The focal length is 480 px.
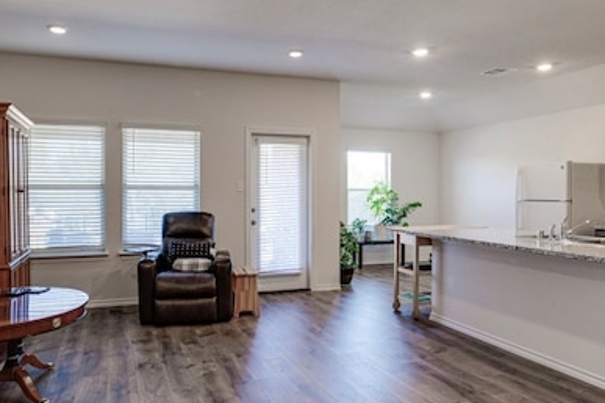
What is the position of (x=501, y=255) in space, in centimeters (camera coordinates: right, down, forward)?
(167, 45, 421)

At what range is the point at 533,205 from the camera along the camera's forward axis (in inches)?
250

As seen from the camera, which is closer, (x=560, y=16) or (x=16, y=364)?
(x=16, y=364)

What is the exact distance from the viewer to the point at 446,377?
348 centimetres

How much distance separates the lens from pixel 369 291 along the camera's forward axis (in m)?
6.34

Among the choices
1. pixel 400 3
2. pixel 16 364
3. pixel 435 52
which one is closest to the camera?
pixel 16 364

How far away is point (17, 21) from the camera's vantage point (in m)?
3.86

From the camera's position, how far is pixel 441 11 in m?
3.84

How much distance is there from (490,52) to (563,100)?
2134 mm

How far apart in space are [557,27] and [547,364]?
109 inches

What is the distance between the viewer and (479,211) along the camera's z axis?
8.31 metres

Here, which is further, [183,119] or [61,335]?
[183,119]

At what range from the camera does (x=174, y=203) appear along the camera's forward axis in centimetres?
553

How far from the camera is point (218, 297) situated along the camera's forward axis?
4768 millimetres

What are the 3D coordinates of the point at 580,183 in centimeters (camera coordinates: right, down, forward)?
(327, -22, 595)

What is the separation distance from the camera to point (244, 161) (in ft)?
19.0

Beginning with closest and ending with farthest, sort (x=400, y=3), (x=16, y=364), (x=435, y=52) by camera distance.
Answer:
(x=16, y=364) < (x=400, y=3) < (x=435, y=52)

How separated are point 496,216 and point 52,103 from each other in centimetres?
663

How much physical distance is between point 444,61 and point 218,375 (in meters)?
3.99

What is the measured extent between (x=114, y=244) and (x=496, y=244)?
3.87 m

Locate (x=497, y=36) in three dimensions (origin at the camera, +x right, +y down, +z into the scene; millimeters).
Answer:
(1764, -1505, 4485)

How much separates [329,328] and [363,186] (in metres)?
4.33

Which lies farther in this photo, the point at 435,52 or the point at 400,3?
the point at 435,52
